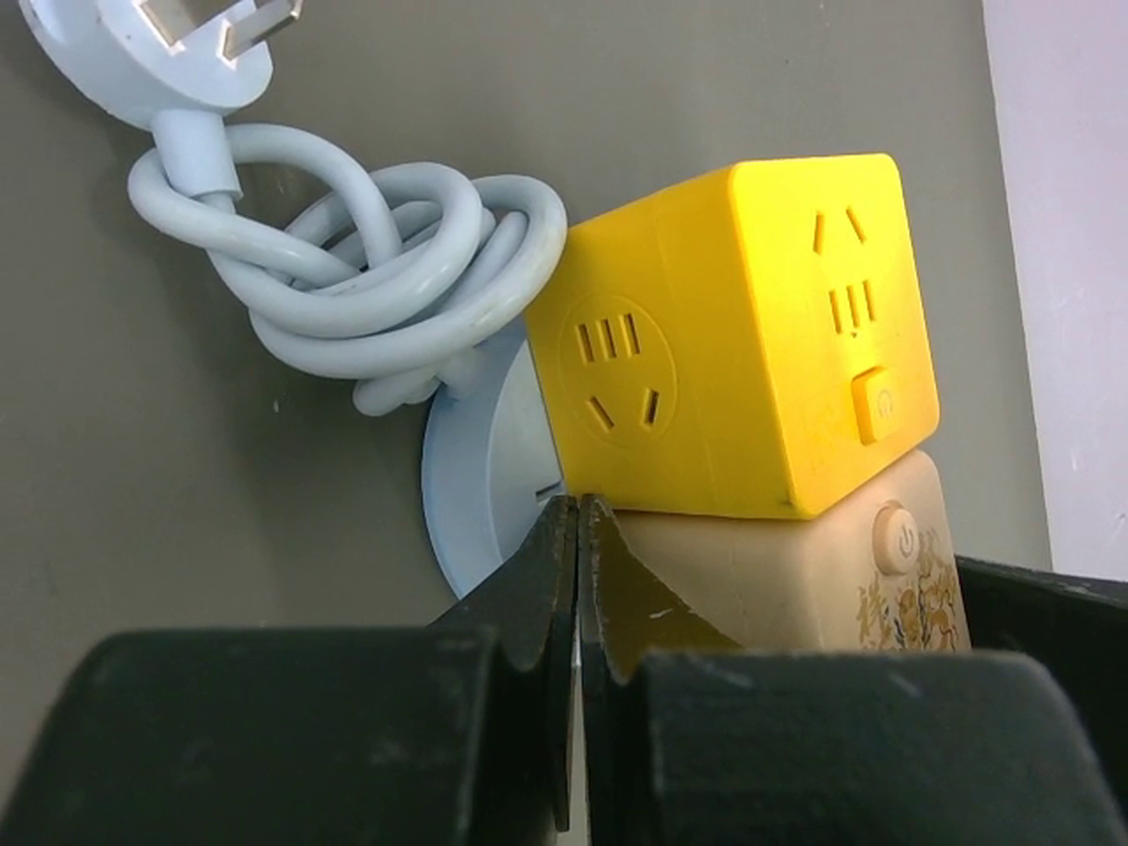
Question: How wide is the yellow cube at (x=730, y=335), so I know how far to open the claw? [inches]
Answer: 3.1

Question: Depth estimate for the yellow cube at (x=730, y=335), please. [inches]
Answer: 4.3

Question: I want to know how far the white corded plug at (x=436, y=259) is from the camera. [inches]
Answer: 4.4

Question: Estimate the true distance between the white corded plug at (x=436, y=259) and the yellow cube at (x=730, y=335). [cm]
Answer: 4.9

